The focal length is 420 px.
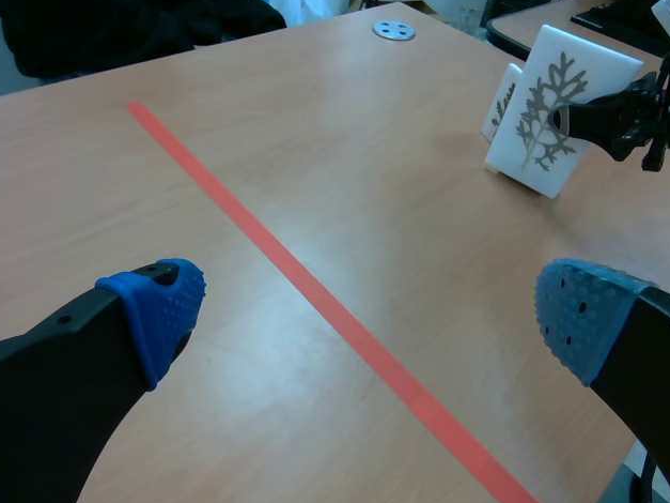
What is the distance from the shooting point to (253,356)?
1.001ft

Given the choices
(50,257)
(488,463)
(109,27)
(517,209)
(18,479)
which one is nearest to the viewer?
(18,479)

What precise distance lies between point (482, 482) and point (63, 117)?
0.521 metres

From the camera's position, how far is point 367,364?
0.310 m

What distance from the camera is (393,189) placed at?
428 mm

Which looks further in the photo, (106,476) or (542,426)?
(542,426)

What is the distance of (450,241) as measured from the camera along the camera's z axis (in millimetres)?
392

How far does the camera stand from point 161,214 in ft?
1.248

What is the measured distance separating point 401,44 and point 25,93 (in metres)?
0.498

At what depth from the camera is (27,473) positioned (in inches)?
2.46

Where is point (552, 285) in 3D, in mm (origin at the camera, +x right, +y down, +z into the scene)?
(54, 8, 103)

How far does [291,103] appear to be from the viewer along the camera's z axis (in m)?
0.505

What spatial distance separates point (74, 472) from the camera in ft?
0.235

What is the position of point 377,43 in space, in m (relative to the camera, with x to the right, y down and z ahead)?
(0.064, -0.312, 0.631)

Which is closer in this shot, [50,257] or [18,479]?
[18,479]

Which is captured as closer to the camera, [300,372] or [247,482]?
[247,482]

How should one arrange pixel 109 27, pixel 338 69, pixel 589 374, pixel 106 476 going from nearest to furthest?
pixel 589 374 < pixel 106 476 < pixel 338 69 < pixel 109 27

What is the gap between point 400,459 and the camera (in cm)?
27.0

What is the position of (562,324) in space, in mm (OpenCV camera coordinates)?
(55, 18, 100)

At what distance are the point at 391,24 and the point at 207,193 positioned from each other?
1.571ft

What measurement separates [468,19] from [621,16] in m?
1.511

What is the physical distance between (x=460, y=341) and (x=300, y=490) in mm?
159

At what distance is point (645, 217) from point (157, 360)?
0.514 metres
